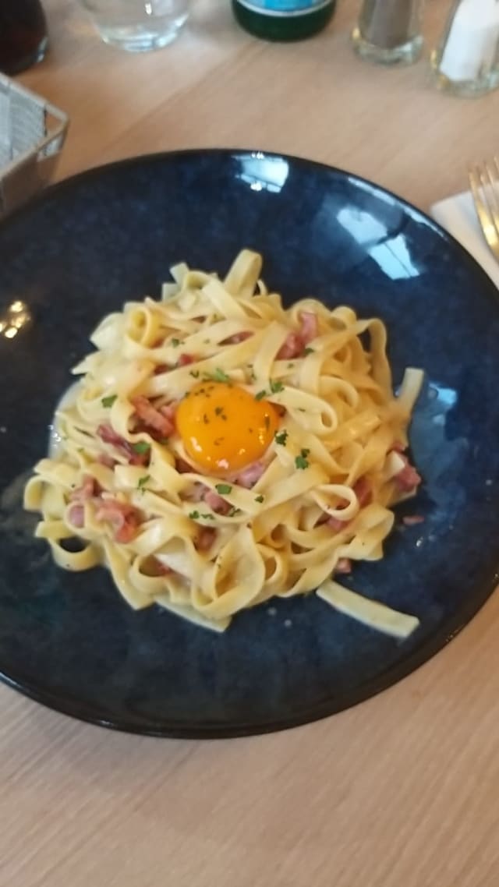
will need to grip the tagliatelle pasta, how wide is it
(in cm) Return JSON. -> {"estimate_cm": 16.1}
How far should the jaws open to grab the egg yolk at (x=224, y=425)? (in cm) Return JSON. -> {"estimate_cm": 4.0}
